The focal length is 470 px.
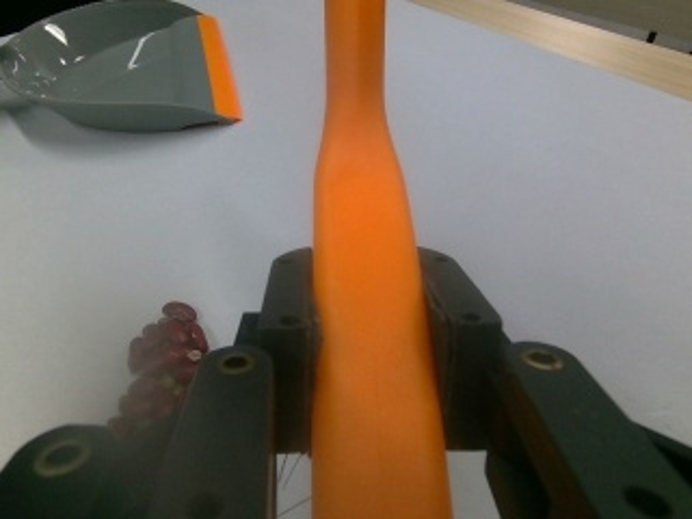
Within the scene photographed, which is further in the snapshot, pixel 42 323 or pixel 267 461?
pixel 42 323

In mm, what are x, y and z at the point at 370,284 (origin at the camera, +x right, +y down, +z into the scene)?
(5, 5, 90)

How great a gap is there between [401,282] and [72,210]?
232mm

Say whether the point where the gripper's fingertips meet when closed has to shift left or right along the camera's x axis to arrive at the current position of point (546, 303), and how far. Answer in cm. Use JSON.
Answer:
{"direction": "right", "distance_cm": 8.1}

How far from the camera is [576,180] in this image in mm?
251

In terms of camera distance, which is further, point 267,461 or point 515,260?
point 515,260

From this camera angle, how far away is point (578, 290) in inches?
8.05

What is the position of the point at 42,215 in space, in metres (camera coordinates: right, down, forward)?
(-0.169, -0.025, 0.250)

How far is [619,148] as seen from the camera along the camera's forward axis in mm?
266

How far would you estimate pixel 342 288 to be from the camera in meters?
0.090

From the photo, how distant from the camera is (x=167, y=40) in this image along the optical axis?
0.380 meters

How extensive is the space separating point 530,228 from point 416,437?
0.179 metres

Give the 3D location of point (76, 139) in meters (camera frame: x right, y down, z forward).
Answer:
(-0.178, -0.079, 0.299)

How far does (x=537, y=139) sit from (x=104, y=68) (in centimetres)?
32.4

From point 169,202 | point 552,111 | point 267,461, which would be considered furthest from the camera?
point 552,111

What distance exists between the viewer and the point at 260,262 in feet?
0.725

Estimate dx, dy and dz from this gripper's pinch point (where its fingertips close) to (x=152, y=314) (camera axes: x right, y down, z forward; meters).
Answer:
(-0.088, 0.018, 0.090)

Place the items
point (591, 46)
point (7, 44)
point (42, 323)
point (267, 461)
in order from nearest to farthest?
point (267, 461), point (42, 323), point (7, 44), point (591, 46)

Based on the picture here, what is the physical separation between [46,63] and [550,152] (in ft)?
1.208

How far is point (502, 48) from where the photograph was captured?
34.9cm

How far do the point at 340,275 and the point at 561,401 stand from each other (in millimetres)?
44

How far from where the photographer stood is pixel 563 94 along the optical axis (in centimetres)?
30.5

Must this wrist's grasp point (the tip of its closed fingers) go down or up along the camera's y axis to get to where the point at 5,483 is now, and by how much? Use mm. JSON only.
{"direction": "down", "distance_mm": 19}

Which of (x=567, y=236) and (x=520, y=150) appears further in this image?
(x=520, y=150)

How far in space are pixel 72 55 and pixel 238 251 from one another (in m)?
0.280

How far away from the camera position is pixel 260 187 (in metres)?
0.258

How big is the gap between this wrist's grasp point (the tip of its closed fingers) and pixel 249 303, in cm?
10.3
